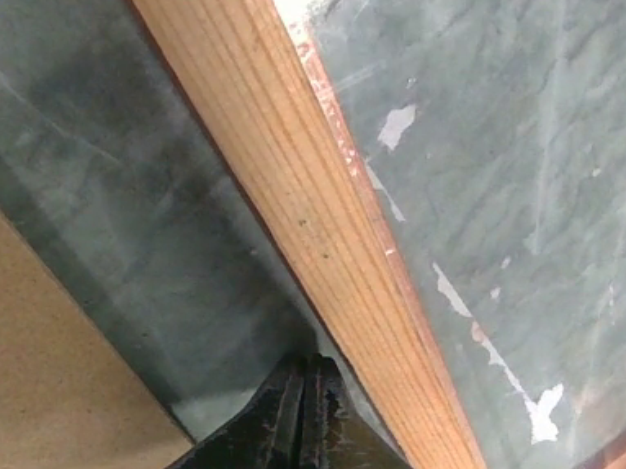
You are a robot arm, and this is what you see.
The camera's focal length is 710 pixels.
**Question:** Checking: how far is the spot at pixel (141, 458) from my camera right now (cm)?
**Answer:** Roughly 13.7 cm.

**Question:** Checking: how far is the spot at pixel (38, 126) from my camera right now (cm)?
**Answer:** Roughly 9.8 cm.

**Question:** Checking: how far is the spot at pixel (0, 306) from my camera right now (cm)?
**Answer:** Roughly 10.5 cm.

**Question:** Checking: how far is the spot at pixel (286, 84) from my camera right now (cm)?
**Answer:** Roughly 10.3 cm.

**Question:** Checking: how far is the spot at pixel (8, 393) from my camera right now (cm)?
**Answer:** Roughly 11.4 cm.

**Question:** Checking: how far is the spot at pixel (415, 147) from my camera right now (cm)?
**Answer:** Roughly 13.2 cm.

